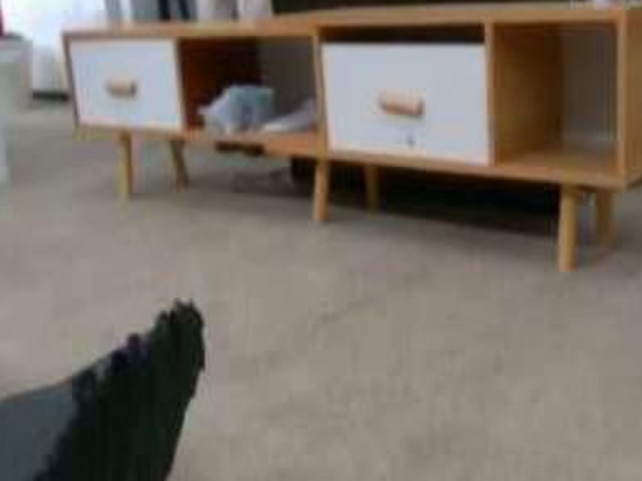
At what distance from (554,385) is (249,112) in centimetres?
128.3

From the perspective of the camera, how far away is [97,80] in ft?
8.401

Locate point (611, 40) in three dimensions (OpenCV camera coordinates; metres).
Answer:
(0.614, -0.321, 1.642)

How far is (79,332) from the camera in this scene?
1594 mm

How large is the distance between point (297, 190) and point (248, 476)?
4.794 feet

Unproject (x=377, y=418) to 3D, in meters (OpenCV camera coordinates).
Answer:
(0.083, 0.191, 1.137)

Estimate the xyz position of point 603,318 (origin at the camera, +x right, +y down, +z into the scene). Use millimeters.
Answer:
(501, 101, 1357)

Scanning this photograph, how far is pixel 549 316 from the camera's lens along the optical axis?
1.387 metres

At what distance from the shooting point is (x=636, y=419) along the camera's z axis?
3.386ft

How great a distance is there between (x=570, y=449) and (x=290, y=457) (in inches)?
14.61

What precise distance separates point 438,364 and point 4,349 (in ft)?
2.630

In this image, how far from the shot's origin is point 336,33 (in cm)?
197.5

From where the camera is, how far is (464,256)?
1.740 metres

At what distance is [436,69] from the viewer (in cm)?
174.8

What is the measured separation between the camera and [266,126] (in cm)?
220.3

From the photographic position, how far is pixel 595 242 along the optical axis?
1.733m

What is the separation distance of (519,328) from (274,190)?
4.113ft
